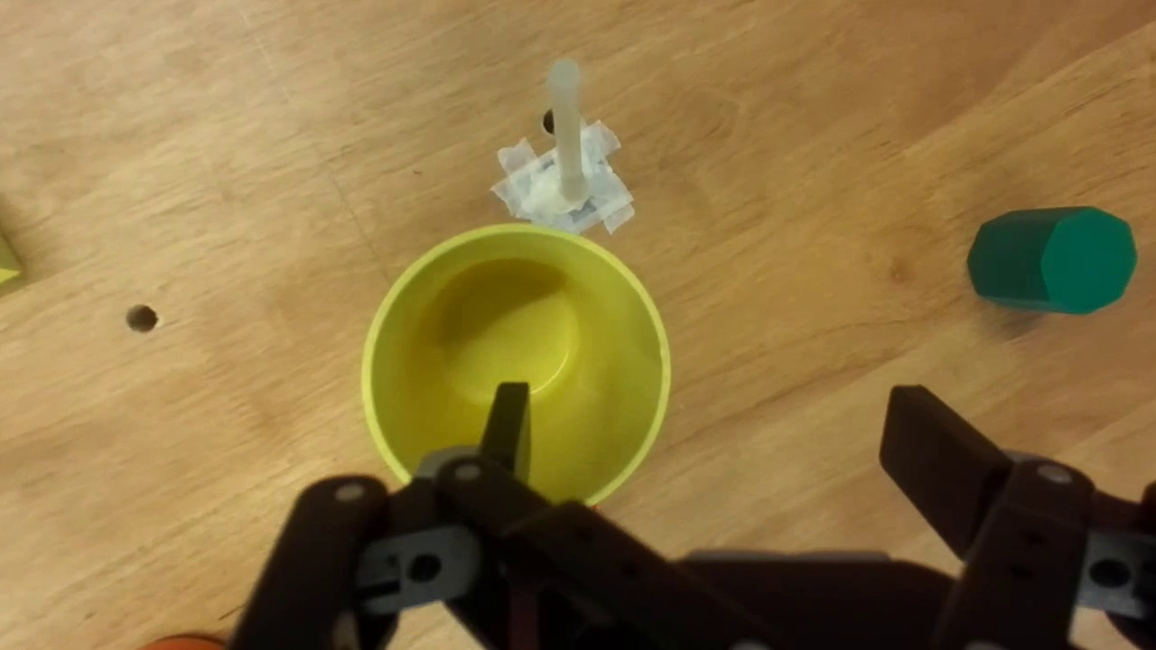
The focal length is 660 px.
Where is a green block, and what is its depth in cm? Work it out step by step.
Pixel: (1056, 259)
Opposite edges: (1052, 208), (1052, 311)
Size in the image = 311 − 208 = 103 px
Real size ≈ 3.8 cm
Depth = focal length × real size / size in the image = 660 × 3.8 / 103 = 24.3 cm
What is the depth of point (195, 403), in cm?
23.5
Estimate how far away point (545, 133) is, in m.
0.243
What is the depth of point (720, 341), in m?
0.263
